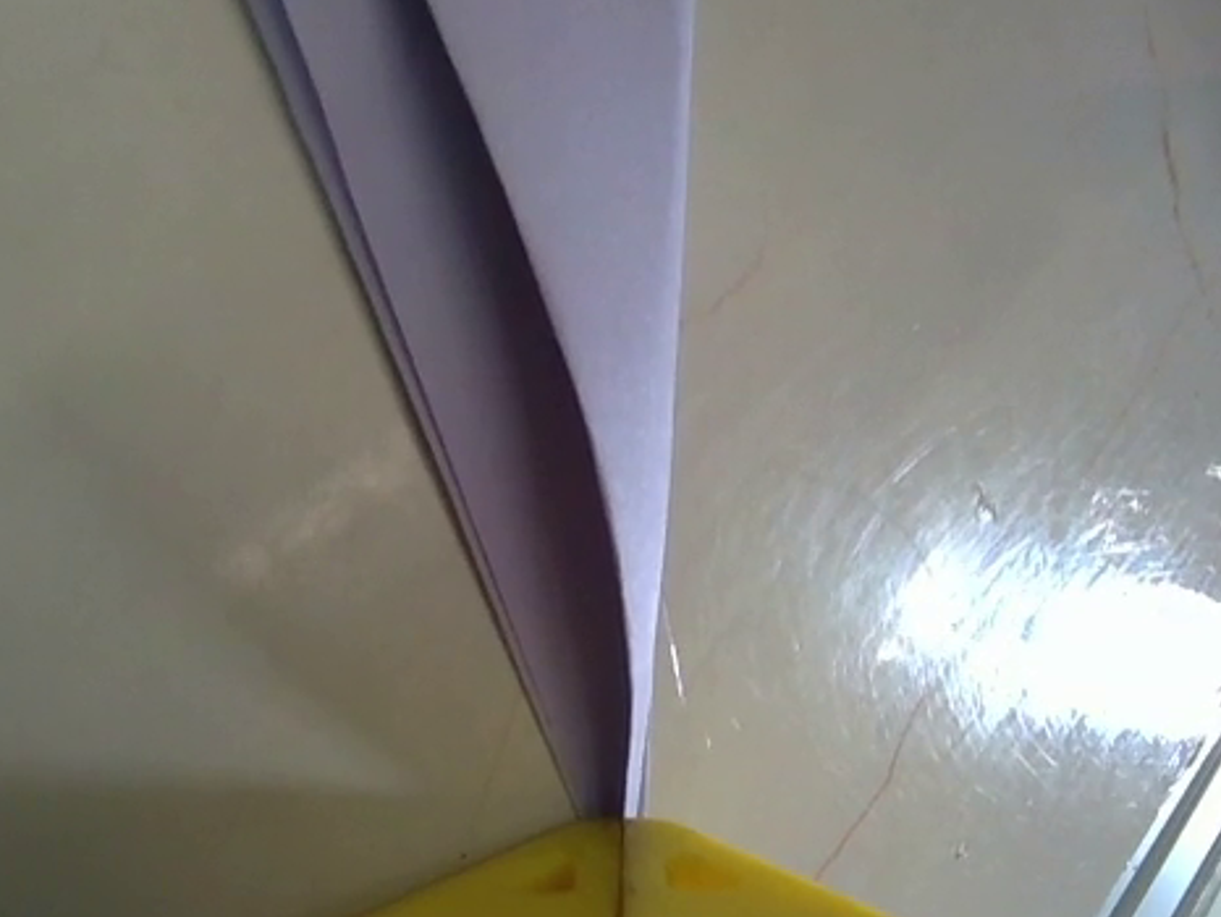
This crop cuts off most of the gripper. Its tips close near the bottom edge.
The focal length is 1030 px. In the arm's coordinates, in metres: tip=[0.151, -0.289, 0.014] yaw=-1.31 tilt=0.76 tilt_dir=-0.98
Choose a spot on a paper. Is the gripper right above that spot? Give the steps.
Paper: at (478, 32)
Where the gripper would land: (604, 868)
Error right in the image: about -0.012 m
Error up in the image: about 0.071 m
Image right, in the arm's axes = (cos(yaw), sin(yaw)) = (cos(-1.31), sin(-1.31)) = (0.258, -0.966)
Image up, in the arm's axes = (-sin(yaw), cos(yaw)) = (0.966, 0.258)
Move = error right * image right + error up * image up = -0.012 * (0.258, -0.966) + 0.071 * (0.966, 0.258) = (0.065, 0.030) m
New position = tip + move = (0.151, -0.289) + (0.065, 0.030) = (0.216, -0.259) m
Distance to move = sqrt(0.065^2 + 0.030^2) = 0.072 m
Lined up (within 0.02 m)? 0.072 >= 0.02, so no
